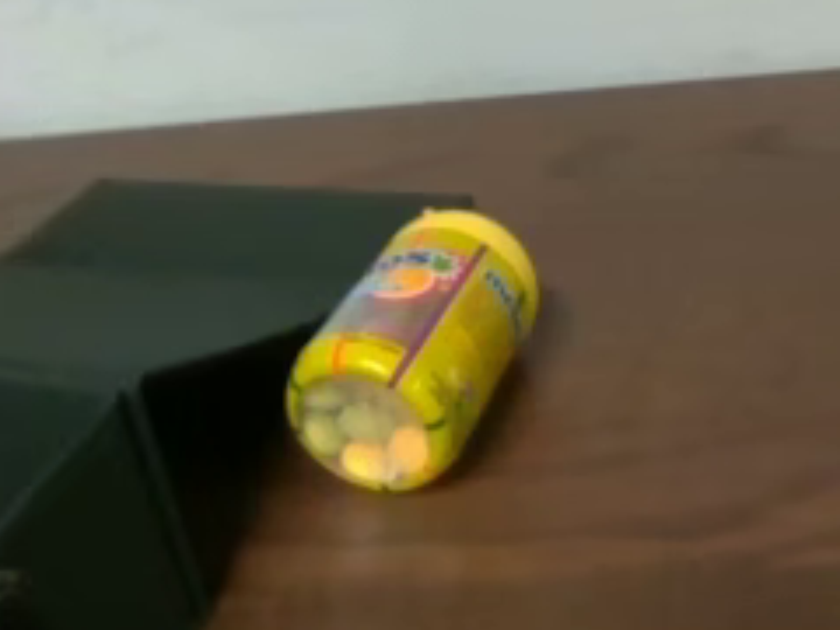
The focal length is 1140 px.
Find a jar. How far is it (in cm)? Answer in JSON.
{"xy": [414, 348], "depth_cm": 33.1}
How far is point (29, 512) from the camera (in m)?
0.243
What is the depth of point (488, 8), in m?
0.595
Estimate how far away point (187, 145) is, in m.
0.599
